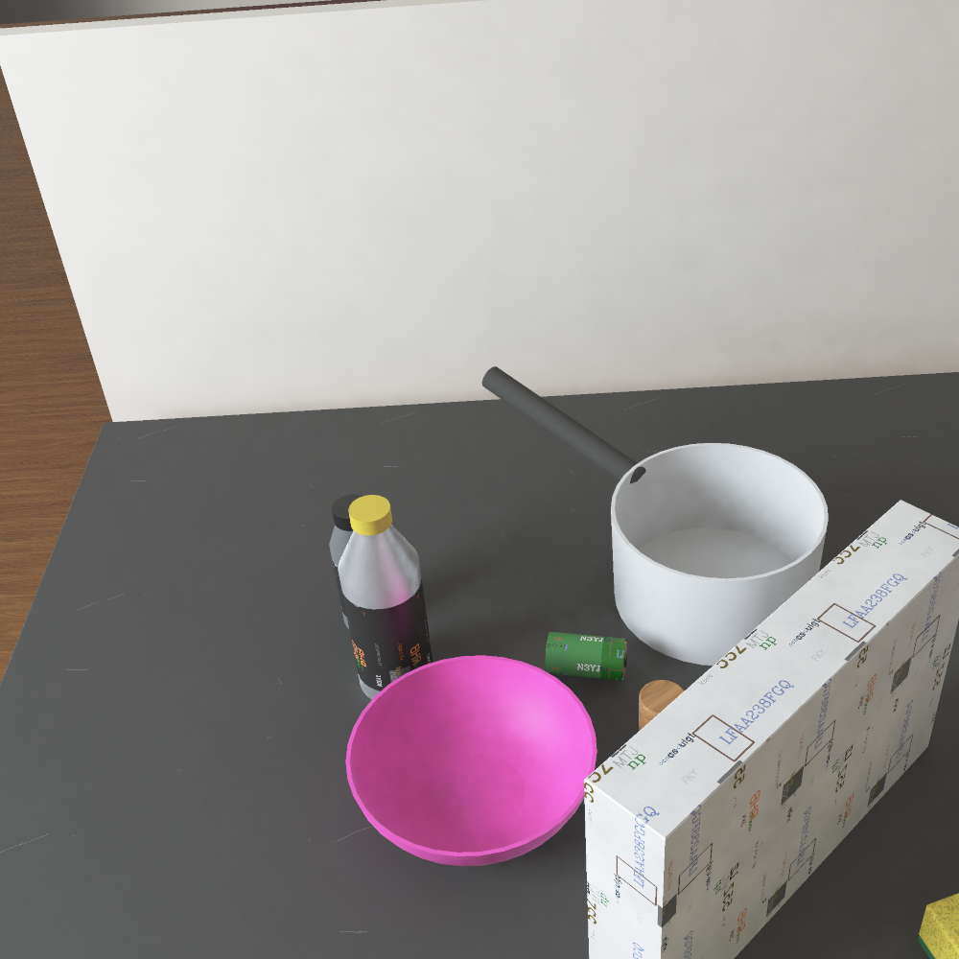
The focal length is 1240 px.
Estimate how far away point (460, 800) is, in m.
0.90
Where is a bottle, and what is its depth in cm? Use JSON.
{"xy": [383, 597], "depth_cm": 90.7}
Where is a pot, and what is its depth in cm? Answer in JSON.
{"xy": [695, 532], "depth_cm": 110.6}
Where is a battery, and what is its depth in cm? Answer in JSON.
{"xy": [586, 656], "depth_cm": 96.7}
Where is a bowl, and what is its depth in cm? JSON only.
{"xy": [471, 760], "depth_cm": 92.7}
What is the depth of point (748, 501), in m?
1.08
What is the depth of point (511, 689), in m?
0.94
